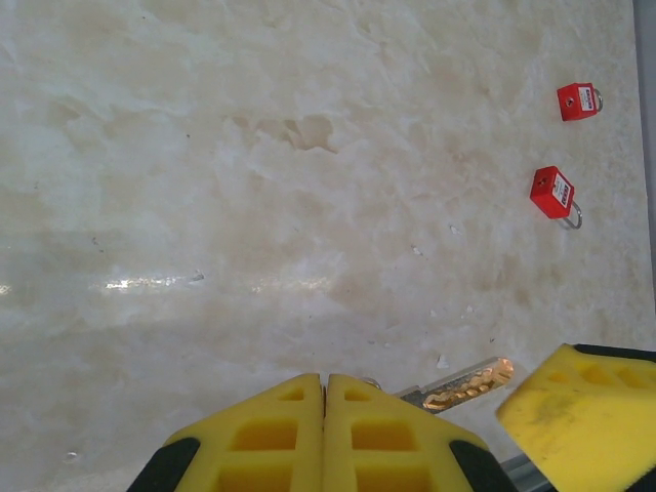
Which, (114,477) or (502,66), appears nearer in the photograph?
(114,477)

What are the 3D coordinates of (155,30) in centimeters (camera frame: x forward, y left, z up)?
(23.3, 9.7, 12.8)

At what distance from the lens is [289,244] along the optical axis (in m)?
0.270

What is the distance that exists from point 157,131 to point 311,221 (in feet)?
0.366

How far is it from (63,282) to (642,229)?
70.9cm

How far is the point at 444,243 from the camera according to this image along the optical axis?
1.150 feet

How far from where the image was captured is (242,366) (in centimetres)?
24.7

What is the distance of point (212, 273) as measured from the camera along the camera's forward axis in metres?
0.241

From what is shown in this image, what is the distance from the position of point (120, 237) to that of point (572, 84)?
50.7 centimetres

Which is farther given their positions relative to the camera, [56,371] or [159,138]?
[159,138]

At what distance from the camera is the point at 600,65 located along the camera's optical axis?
544mm

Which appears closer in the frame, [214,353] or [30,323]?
[30,323]

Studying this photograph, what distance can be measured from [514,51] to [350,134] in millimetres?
261

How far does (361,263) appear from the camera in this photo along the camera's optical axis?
30.1 centimetres

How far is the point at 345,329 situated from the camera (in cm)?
28.9

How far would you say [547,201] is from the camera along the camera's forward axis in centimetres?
42.2

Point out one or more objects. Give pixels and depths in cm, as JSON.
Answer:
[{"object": "padlocks", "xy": [554, 192], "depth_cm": 41.7}, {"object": "key", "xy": [458, 384], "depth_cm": 34.8}]

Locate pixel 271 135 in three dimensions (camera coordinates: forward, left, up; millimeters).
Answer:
(268, 33, 76)
